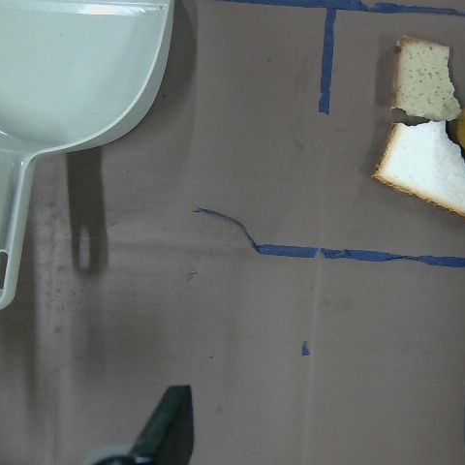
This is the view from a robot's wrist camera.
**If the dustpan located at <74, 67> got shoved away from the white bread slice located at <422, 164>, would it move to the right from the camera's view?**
no

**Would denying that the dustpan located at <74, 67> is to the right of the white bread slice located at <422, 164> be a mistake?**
no

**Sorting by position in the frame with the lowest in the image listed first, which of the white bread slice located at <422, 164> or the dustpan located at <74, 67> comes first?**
the white bread slice

